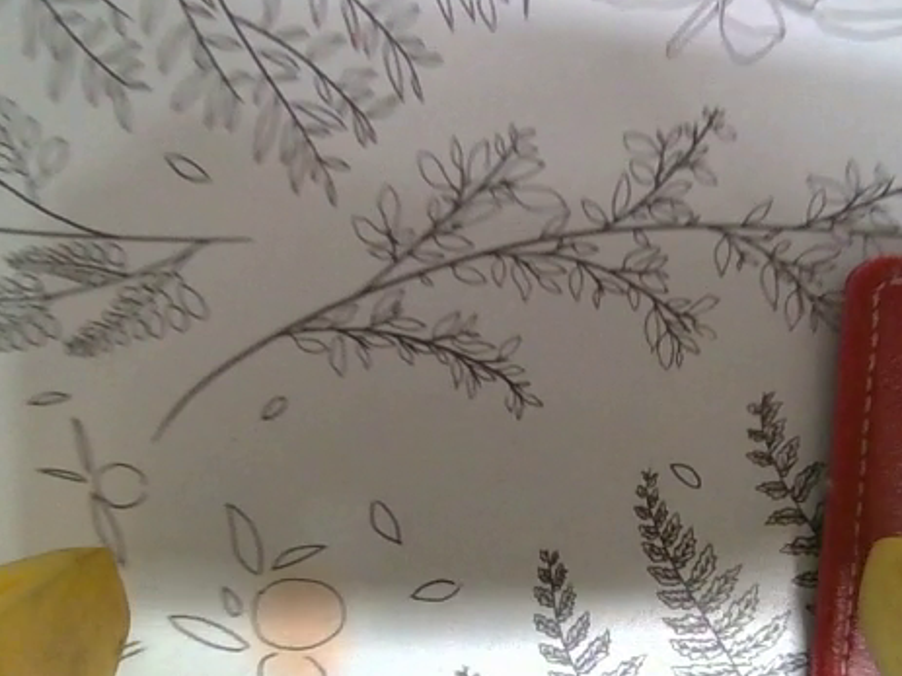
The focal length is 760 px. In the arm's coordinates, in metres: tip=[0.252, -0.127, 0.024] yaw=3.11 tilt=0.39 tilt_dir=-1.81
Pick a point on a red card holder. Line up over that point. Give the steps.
Red card holder: pixel (893, 341)
Going straight down, the gripper lands at: (487, 536)
Gap right in the image ≈ 0.055 m
Gap up in the image ≈ 0.027 m
Image right, in the arm's axes = (cos(yaw), sin(yaw)) = (cos(3.11), sin(3.11)) = (-1.000, 0.032)
Image up, in the arm's axes = (-sin(yaw), cos(yaw)) = (-0.032, -1.000)
Move = gap right × image right + gap up × image up = 0.055 × (-1.000, 0.032) + 0.027 × (-0.032, -1.000) = (-0.056, -0.025) m
Target = tip + move = (0.252, -0.127) + (-0.056, -0.025) = (0.196, -0.152) m
Length of the move = √((-0.056)² + (-0.025)²) = 0.061 m
Lined up before moving (within 0.02 m)? 0.061 ≥ 0.02, so no
